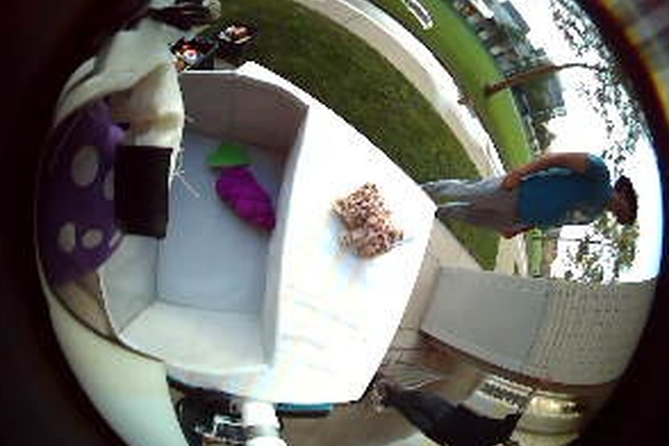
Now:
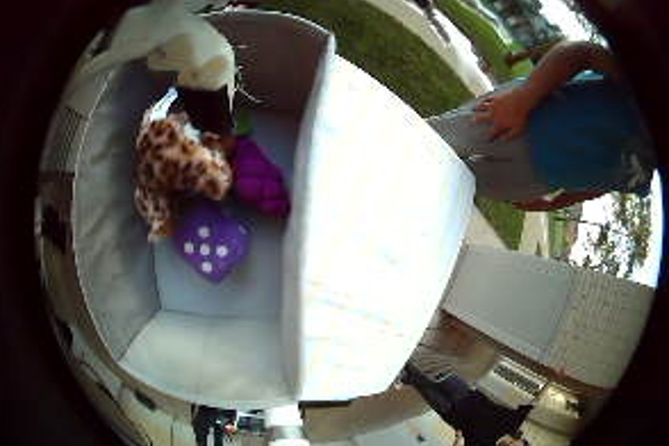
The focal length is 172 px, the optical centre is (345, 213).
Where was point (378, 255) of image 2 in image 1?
[344, 267]
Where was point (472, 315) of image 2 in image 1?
[449, 333]
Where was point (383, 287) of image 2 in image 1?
[348, 295]
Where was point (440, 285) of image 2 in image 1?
[404, 293]
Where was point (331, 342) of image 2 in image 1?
[303, 342]
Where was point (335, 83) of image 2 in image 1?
[315, 127]
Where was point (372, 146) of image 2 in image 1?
[340, 179]
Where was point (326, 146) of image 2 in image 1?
[304, 179]
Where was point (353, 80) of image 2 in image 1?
[329, 126]
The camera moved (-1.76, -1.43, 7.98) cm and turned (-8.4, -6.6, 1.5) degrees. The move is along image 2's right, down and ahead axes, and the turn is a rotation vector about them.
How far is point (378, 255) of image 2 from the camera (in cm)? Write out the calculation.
Match in image 1: (344, 267)
Lens distortion: small
Corrected for the turn = (344, 267) rotated by (8.4, 6.6, -1.5) degrees = (365, 240)
Shift in y = 240 - 255 = -15 px
Pixels from centre = 240 - 213 = 27 px
Depth = (focal length * move down - pixels from centre * move ahead) / shift = (172 * (-1.43) - 27 * 7.98) / (-15) = (-245.96 - 215.46) / (-15) = -461.42 / (-15) = 30.8 cm
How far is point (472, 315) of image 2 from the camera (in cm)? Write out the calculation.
Match in image 1: (449, 333)
Lens distortion: too large to triangulate
Depth ≈ 125.3 cm
